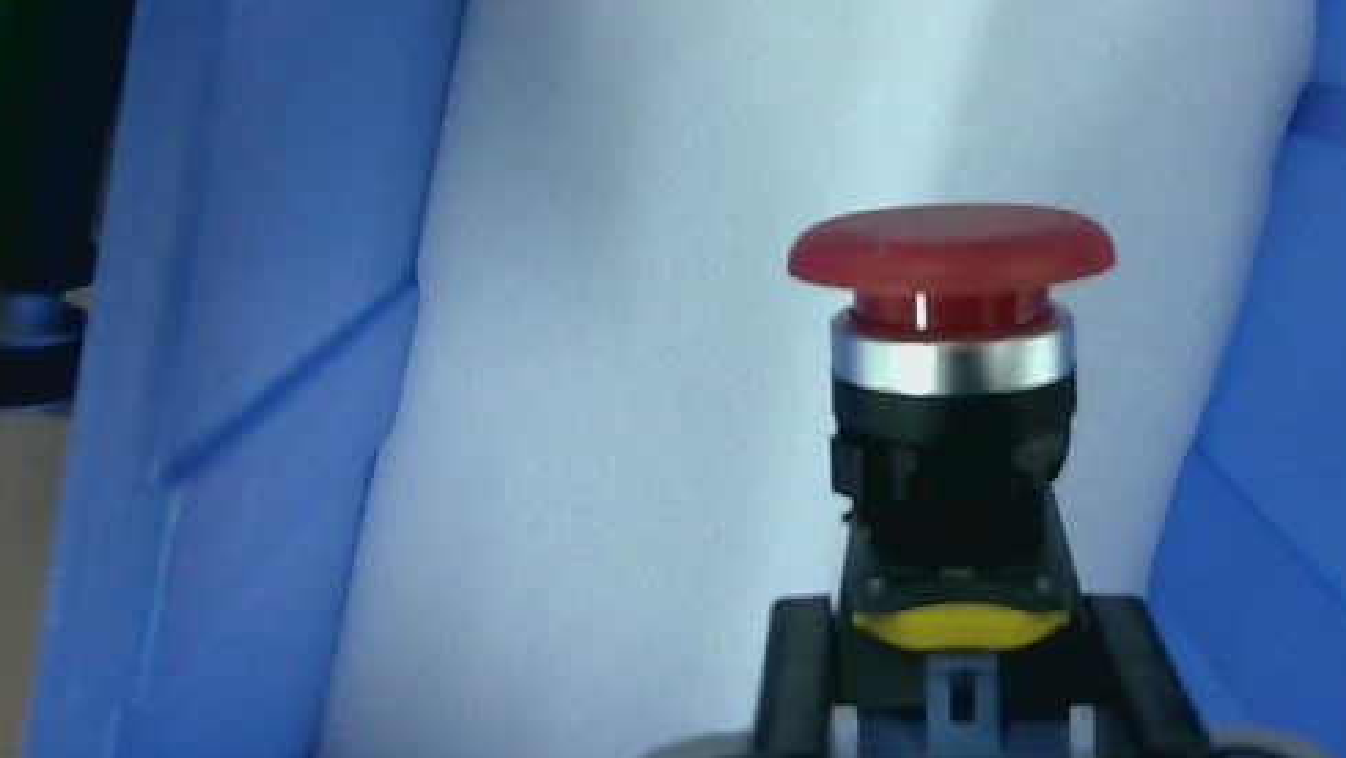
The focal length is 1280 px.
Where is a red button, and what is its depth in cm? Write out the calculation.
Position in the image: (932, 270)
Edge pixels: (798, 277), (1111, 265)
Size in the image = √((1111 - 798)² + (277 - 265)²) = 313 px
Actual size ≈ 4.1 cm
Depth = focal length · actual size / size in the image = 1280 · 4.1 / 313 = 16.8 cm
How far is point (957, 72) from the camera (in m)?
0.266
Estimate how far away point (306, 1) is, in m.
0.172
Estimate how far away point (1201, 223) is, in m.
0.276
